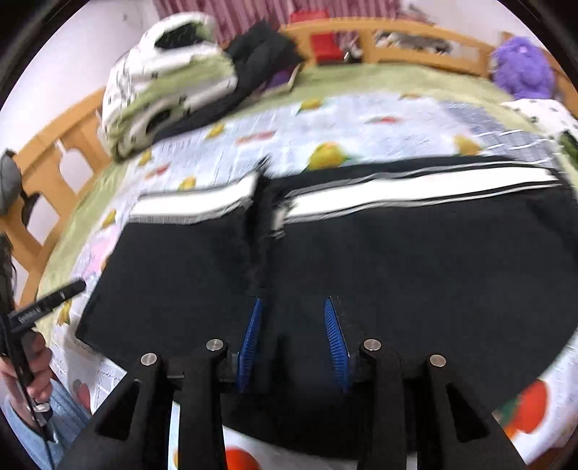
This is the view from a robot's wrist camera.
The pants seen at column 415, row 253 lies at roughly 0.17 m from the camera.
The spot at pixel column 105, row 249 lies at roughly 0.31 m from the camera.
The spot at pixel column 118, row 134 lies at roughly 0.54 m from the camera.
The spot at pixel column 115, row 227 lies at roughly 0.35 m from the camera.
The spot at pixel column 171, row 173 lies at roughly 0.39 m from the camera.
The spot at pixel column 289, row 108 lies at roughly 0.45 m from the camera.
